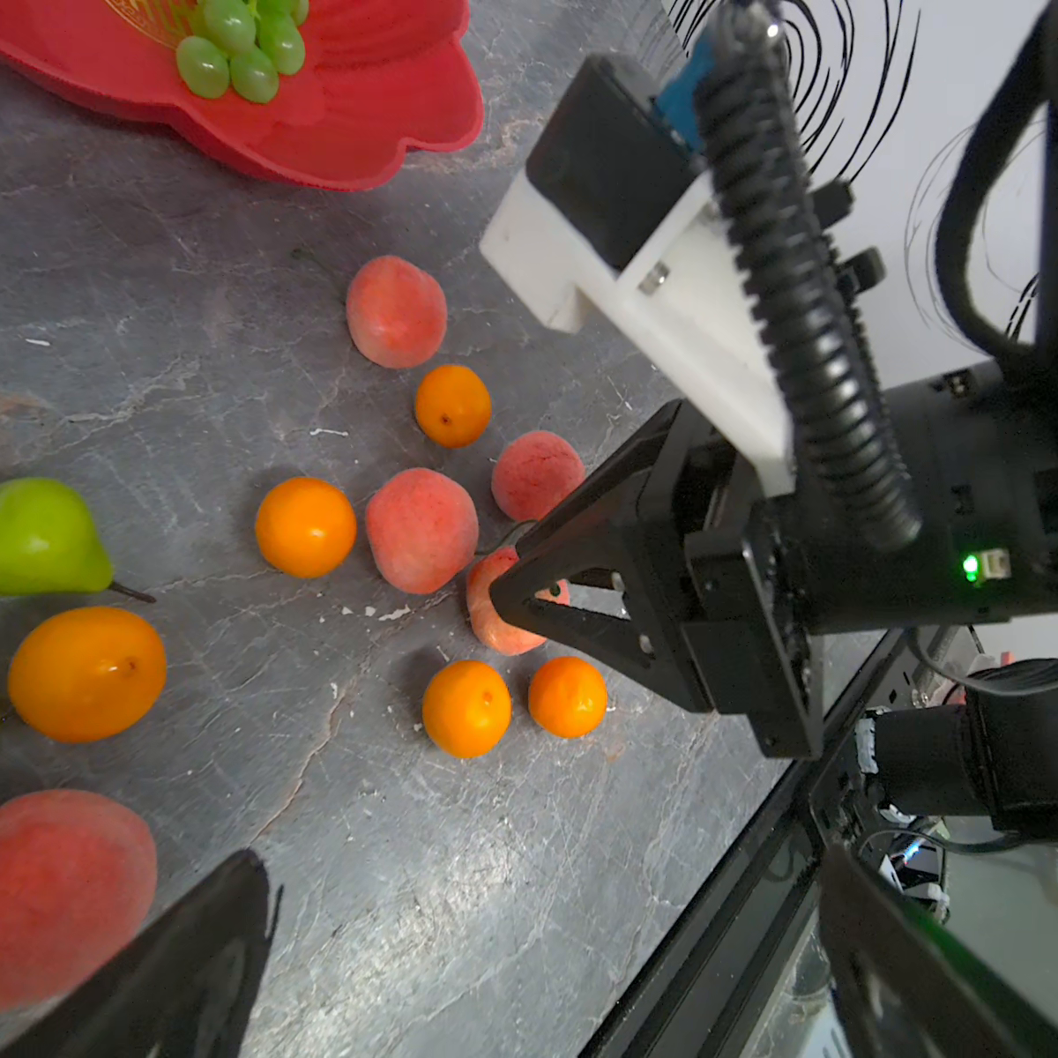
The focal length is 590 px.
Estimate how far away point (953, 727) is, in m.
0.361
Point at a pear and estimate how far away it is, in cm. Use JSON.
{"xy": [26, 538], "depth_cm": 14.9}
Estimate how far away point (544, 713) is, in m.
0.243
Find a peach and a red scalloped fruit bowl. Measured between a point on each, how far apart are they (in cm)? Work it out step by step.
Peach: pixel (420, 516), depth ≈ 21.2 cm
Red scalloped fruit bowl: pixel (384, 93), depth ≈ 29.0 cm
Offset across the image ≈ 19.9 cm
Depth offset = 29.0 − 21.2 = 7.8 cm
Straight-line distance = √(offset across the image² + depth offset²) = √(19.9² + 7.8²) = 21.4 cm
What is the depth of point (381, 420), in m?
0.258
